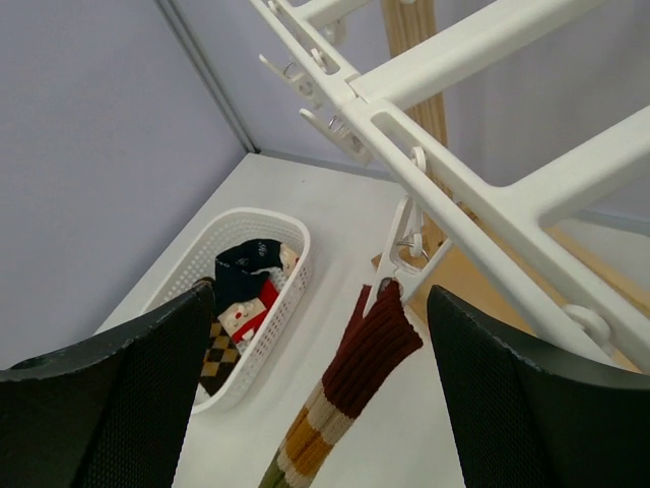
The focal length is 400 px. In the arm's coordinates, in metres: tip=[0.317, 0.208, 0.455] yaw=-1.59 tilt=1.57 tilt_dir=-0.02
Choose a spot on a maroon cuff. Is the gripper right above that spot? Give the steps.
Maroon cuff: pixel (378, 341)
Going straight down, the gripper lands at: (438, 483)
Gap right in the image ≈ 0.017 m (measured parallel to the ground, though from here the point appears left of the landing spot)
Gap up in the image ≈ -0.014 m (measured parallel to the ground, though from here the point appears above the landing spot)
Image right, in the arm's axes = (cos(yaw), sin(yaw)) = (cos(-1.59), sin(-1.59)) = (-0.019, -1.000)
Image up, in the arm's axes = (-sin(yaw), cos(yaw)) = (1.000, -0.019)
Move = gap right * image right + gap up * image up = 0.017 * (-0.019, -1.000) + (-0.014) * (1.000, -0.019) = (-0.014, -0.017) m
New position = tip + move = (0.317, 0.208) + (-0.014, -0.017) = (0.303, 0.191) m
Distance to move = sqrt((-0.014)^2 + (-0.017)^2) = 0.022 m
Lined up (within 0.02 m)? 0.022 >= 0.02, so no
